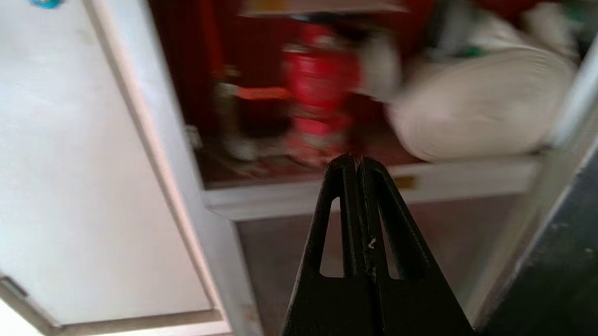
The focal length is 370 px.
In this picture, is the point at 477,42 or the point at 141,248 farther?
the point at 141,248

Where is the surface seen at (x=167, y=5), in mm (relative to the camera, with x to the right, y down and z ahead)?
(-164, -204, 483)

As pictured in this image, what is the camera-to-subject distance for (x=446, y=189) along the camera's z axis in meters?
0.652

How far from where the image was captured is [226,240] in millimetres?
666

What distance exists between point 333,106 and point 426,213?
0.961 feet

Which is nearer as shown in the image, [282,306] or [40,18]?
[40,18]

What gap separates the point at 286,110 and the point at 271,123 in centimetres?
3.5

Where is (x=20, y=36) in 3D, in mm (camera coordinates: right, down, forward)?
(-441, -209, 622)

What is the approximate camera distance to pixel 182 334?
49.79 inches

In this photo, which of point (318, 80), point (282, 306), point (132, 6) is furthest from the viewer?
point (282, 306)

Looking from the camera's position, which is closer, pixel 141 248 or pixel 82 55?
pixel 82 55

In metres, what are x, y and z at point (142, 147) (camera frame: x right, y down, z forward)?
(-0.320, -0.042, 0.781)

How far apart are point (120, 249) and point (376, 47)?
83.7cm

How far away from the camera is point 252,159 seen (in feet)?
2.097

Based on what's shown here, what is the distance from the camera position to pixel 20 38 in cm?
62.3

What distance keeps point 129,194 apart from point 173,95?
1.528 feet

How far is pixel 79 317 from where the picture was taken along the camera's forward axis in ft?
3.909

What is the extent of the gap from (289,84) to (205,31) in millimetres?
136

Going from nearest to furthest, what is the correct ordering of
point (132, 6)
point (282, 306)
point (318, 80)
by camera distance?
point (132, 6) → point (318, 80) → point (282, 306)

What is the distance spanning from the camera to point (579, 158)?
1.909ft

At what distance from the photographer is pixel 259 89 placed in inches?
20.90

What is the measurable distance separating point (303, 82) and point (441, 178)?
294 mm

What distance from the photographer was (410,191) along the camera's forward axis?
63.9 centimetres
